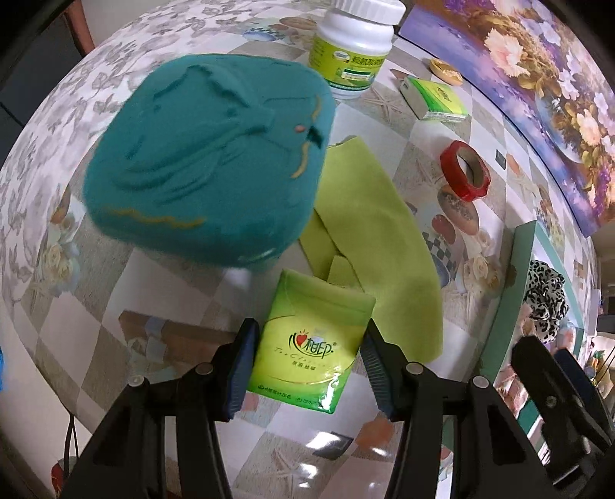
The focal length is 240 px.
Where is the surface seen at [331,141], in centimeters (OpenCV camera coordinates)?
(1.8, -8.9, 15.6)

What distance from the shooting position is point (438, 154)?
0.171 m

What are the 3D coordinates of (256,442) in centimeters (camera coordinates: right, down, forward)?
(-3.2, 11.7, 11.9)

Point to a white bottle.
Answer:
(356, 50)

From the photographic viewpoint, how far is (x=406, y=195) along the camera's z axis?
6.25 inches

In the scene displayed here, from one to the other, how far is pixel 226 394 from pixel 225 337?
6.5 cm

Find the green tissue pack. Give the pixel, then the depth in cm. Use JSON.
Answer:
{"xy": [311, 342], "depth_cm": 10.0}

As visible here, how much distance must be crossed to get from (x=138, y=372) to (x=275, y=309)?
0.361 ft

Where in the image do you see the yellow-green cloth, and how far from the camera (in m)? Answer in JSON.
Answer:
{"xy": [369, 215], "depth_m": 0.146}

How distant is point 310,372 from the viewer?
0.323 ft

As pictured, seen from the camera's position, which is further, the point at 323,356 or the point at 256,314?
the point at 256,314

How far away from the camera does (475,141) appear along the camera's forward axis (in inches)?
7.31

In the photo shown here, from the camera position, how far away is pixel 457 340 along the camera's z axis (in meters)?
0.150

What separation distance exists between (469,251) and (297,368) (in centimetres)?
16.4

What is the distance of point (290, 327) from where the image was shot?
0.101 meters

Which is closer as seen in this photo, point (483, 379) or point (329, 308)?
point (483, 379)

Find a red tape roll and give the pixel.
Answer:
(463, 171)

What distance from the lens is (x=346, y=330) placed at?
0.335 ft

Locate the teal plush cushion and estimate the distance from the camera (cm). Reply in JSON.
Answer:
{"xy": [208, 154], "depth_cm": 5.3}

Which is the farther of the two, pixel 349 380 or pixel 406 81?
pixel 406 81

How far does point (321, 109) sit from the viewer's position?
0.201 ft

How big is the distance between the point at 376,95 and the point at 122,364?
0.300 metres
